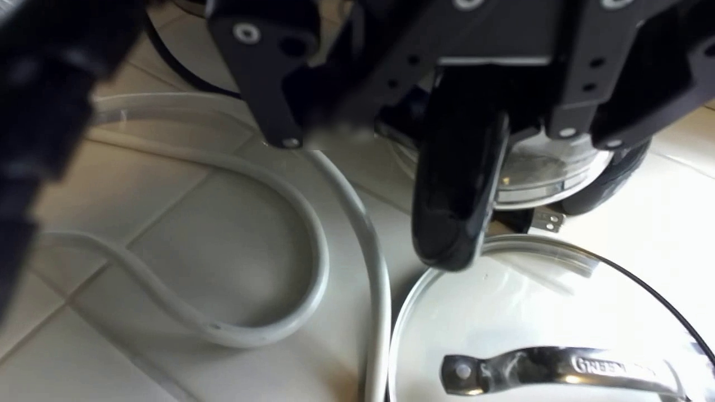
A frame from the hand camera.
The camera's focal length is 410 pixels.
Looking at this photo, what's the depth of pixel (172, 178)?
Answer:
0.354 m.
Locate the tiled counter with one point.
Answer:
(240, 267)
